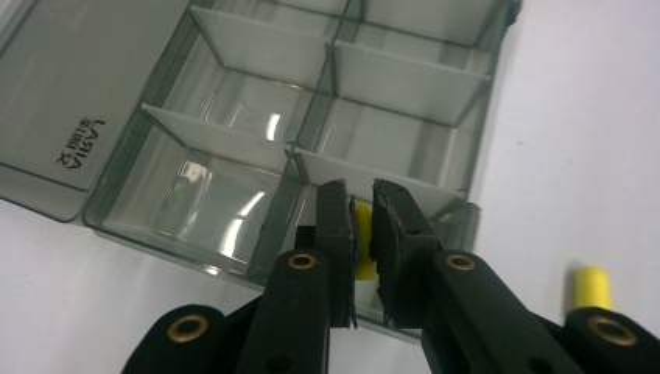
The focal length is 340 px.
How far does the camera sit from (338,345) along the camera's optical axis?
146 millimetres

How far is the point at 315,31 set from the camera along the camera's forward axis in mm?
188

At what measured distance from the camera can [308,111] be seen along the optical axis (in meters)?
0.132

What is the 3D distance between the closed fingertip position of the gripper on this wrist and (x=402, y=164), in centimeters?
6.1

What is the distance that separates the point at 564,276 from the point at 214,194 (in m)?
0.166

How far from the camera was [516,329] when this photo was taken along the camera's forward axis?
0.052m

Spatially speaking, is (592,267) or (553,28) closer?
(592,267)

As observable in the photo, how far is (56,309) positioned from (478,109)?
205 millimetres

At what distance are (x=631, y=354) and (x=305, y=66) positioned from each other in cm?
14.7

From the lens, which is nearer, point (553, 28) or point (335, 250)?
point (335, 250)

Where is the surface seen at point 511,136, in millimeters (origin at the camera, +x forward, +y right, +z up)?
(168, 90, 25)

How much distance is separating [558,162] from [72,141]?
0.232 m

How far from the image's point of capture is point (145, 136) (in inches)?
5.50

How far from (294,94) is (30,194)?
134 millimetres

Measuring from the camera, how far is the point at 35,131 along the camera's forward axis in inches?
6.96

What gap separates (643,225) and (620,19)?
0.113 meters

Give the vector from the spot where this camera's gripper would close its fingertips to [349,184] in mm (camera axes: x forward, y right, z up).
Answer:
(24, -2, 8)

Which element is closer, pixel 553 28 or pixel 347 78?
pixel 347 78

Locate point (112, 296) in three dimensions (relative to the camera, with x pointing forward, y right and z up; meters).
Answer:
(0.155, -0.100, -0.051)

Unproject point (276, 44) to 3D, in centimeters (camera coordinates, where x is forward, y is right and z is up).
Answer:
(15.0, -2.4, 6.3)

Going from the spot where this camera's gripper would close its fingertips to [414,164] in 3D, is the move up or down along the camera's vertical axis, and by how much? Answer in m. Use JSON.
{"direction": "up", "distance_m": 0.019}

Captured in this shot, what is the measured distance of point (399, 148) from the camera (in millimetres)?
167

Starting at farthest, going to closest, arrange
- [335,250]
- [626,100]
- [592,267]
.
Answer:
1. [626,100]
2. [592,267]
3. [335,250]

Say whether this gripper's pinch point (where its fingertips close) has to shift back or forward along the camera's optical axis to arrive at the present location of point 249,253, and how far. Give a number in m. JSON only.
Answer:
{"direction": "forward", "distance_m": 0.043}

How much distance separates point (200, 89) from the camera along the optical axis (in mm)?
178

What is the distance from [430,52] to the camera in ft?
0.594

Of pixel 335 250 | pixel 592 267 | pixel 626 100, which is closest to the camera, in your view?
pixel 335 250
